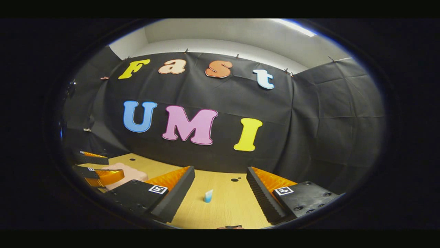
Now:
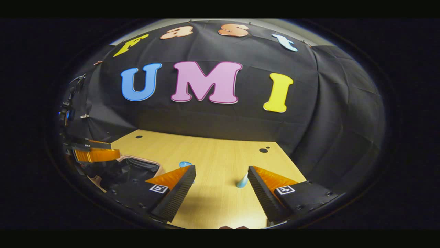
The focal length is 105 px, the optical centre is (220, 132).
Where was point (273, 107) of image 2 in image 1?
[243, 147]
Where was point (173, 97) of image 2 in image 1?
[163, 135]
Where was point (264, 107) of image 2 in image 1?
[235, 148]
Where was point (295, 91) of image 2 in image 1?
[264, 131]
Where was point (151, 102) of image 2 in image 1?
[146, 135]
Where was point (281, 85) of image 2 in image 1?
[250, 129]
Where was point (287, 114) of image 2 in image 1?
[257, 152]
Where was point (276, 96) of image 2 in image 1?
[245, 139]
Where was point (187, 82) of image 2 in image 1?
[175, 125]
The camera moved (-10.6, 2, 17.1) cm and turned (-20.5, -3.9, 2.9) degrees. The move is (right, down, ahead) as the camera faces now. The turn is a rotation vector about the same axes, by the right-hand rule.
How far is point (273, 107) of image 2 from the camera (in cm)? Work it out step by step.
Match in image 1: (243, 147)
Lens distortion: too large to triangulate
Estimated depth ≈ 56.1 cm
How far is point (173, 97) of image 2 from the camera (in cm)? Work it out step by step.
Match in image 1: (163, 135)
Lens distortion: too large to triangulate
Estimated depth ≈ 53.4 cm
